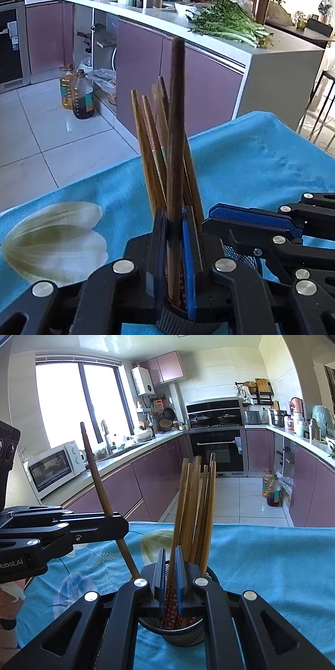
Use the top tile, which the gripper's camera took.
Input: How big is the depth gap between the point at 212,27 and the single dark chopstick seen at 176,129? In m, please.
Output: Roughly 0.667 meters farther from the camera.
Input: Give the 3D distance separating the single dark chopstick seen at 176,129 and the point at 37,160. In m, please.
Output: Around 1.486 meters.
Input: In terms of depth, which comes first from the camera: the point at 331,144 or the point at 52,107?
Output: The point at 52,107 is closer.
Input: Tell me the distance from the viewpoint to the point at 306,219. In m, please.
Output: The depth is 0.155 meters.
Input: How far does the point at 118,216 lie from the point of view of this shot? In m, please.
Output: Looks like 0.321 meters.
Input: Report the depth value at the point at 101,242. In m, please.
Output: Approximately 0.293 meters.
